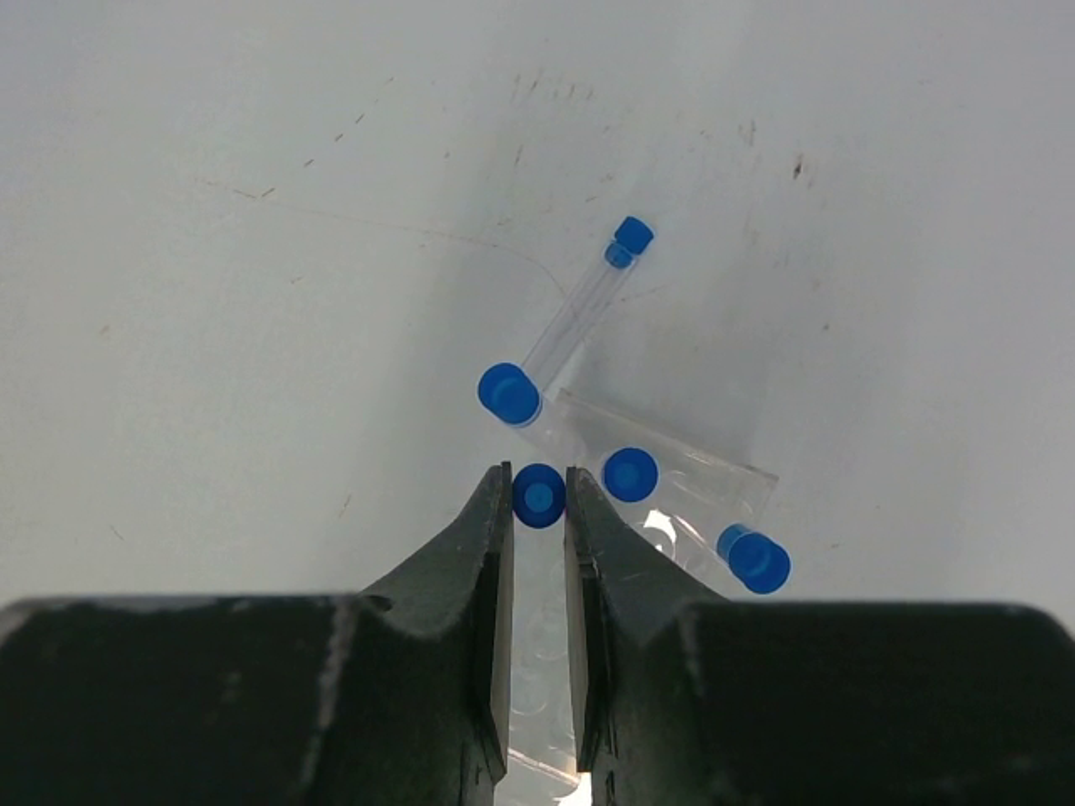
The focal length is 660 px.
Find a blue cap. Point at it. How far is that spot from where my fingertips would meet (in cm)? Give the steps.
Where the fingertips would meet: at (539, 481), depth ≈ 14.9 cm
Blue cap: at (629, 474), depth ≈ 15.5 cm
Ahead = object depth − fingertip depth = 15.5 − 14.9 = 0.6 cm
Right of the fingertips ≈ 2.1 cm
Down from the fingertips ≈ -0.1 cm
Straight-line distance = √(ahead² + right² + down²) = √(0.6² + 2.1² + (-0.1)²) = 2.2 cm
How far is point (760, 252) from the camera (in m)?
0.245
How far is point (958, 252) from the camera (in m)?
0.241
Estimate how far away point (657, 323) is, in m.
0.245
